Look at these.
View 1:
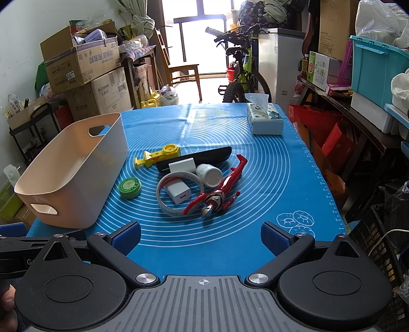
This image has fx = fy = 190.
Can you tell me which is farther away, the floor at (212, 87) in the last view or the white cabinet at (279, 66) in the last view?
That would be the floor.
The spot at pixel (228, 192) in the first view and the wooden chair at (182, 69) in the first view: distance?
About 190.9 centimetres.
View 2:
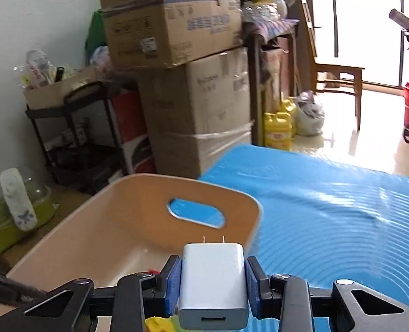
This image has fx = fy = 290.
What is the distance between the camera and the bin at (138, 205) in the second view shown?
Depth: 37.5 centimetres.
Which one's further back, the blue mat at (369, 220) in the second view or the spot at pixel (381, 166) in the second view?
My answer is the spot at pixel (381, 166) in the second view.
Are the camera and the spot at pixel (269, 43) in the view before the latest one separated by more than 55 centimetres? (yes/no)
yes
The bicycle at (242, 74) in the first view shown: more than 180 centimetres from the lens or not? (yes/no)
no
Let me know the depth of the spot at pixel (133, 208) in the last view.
Approximately 37.4 centimetres.
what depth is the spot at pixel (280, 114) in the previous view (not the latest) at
61.4 centimetres, roughly.
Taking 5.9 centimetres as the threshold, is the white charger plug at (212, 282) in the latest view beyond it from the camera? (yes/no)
yes
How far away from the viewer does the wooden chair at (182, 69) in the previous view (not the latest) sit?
Its depth is about 179.2 centimetres.
